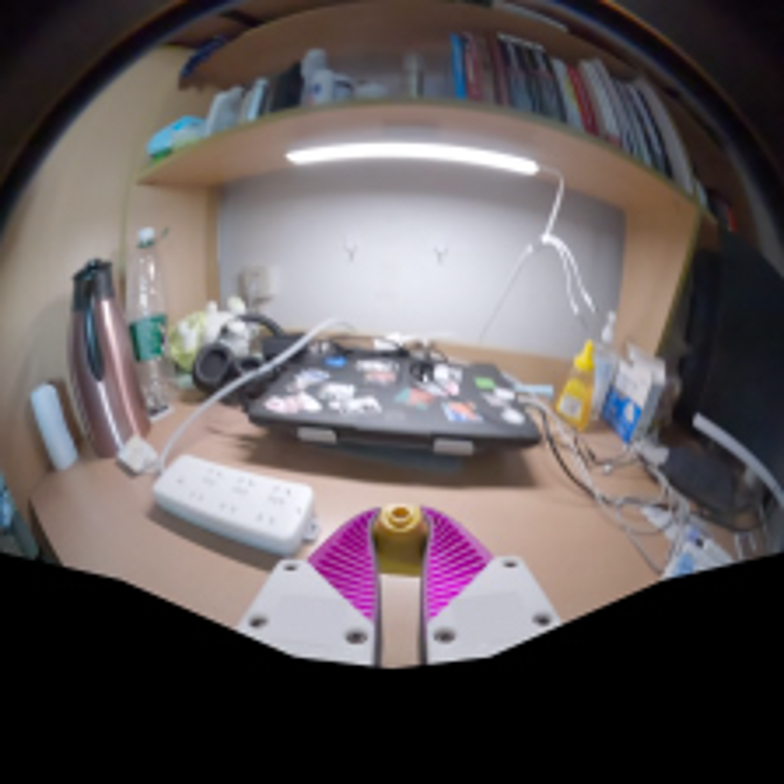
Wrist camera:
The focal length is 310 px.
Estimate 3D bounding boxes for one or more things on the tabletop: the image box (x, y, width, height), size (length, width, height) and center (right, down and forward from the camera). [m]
white power strip: [154, 455, 164, 101]; [0.180, 0.070, 0.031]; [-0.160, 0.114, 0.259] m

